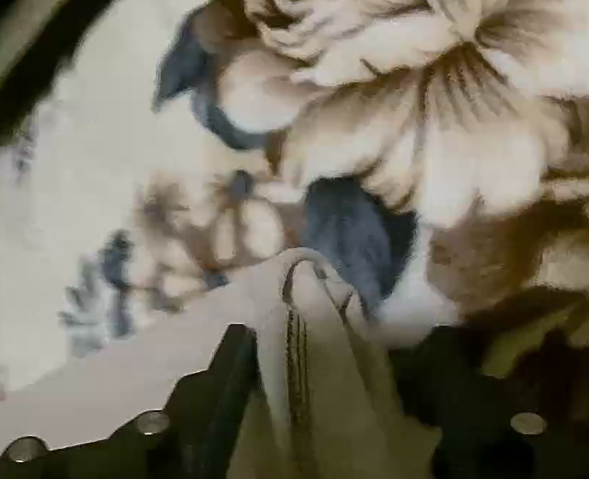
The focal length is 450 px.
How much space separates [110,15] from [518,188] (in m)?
0.273

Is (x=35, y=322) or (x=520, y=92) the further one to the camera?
(x=35, y=322)

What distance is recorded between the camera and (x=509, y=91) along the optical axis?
0.123 metres

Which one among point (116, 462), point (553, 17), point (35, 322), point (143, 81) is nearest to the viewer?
point (116, 462)

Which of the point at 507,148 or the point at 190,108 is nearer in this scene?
the point at 507,148

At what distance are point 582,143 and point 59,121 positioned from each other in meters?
0.302

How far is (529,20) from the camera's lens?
0.119 metres

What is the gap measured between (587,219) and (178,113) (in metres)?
0.176

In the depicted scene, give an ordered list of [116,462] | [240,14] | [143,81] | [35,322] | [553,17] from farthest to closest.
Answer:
[35,322]
[143,81]
[240,14]
[553,17]
[116,462]

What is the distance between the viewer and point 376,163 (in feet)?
0.478

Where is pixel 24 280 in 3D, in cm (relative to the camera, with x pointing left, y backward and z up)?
(19.3, -27.6, -3.1)

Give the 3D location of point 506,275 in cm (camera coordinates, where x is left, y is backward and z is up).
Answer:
(-6.1, -12.0, -1.1)

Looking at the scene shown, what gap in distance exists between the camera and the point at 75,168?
0.823 feet

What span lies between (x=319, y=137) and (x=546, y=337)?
102 mm

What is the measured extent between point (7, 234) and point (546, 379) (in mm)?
358

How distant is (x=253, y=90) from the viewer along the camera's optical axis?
17.8 centimetres

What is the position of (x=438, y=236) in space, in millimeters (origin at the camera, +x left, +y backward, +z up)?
(-44, -133, 1)

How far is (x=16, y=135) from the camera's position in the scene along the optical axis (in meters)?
0.320

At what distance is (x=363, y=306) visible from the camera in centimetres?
14.4

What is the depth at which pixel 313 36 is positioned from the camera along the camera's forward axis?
0.164m

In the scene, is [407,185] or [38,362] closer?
[407,185]

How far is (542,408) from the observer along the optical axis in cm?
10.9

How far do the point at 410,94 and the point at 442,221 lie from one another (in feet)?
0.147
